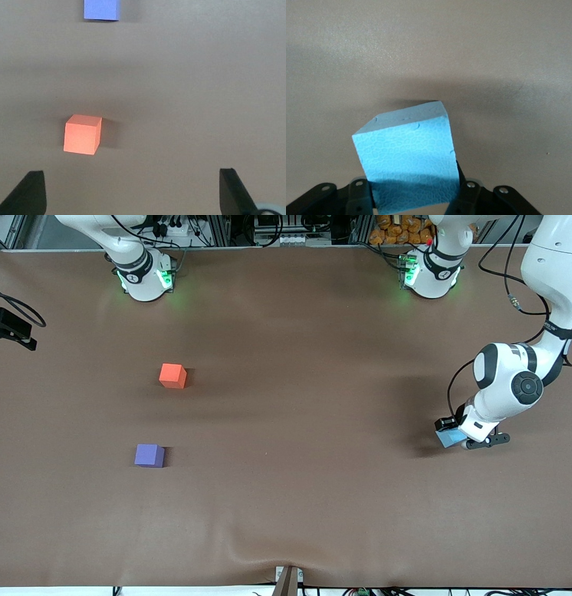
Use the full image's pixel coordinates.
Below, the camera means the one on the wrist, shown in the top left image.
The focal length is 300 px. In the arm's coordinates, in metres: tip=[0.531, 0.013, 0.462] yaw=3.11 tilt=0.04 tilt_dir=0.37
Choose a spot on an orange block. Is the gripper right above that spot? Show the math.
Orange block: pixel (83, 135)
Spot straight below the gripper: (154, 65)
Offset right in the picture: about -0.138 m
Offset up in the picture: about -0.129 m
Picture right, in the arm's axes = (cos(yaw), sin(yaw)) = (cos(3.11), sin(3.11)) = (-1.000, 0.032)
Picture up, in the arm's axes = (-sin(yaw), cos(yaw)) = (-0.032, -1.000)
Move = offset right * picture right + offset up * picture up = -0.138 * (-1.000, 0.032) + (-0.129) * (-0.032, -1.000) = (0.142, 0.125) m
New position = tip + move = (0.531, 0.013) + (0.142, 0.125) = (0.673, 0.138) m
Distance to move = sqrt(0.142^2 + 0.125^2) = 0.189 m
Lined up (within 0.02 m)? 0.189 >= 0.02, so no
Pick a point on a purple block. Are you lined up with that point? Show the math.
Purple block: pixel (102, 3)
Spot straight below the gripper: (154, 65)
Offset right in the picture: about -0.092 m
Offset up in the picture: about 0.124 m
Picture right, in the arm's axes = (cos(yaw), sin(yaw)) = (cos(3.11), sin(3.11)) = (-1.000, 0.032)
Picture up, in the arm's axes = (-sin(yaw), cos(yaw)) = (-0.032, -1.000)
Move = offset right * picture right + offset up * picture up = -0.092 * (-1.000, 0.032) + 0.124 * (-0.032, -1.000) = (0.088, -0.127) m
New position = tip + move = (0.531, 0.013) + (0.088, -0.127) = (0.619, -0.114) m
Distance to move = sqrt(0.088^2 + (-0.127)^2) = 0.155 m
Lined up (within 0.02 m)? 0.155 >= 0.02, so no
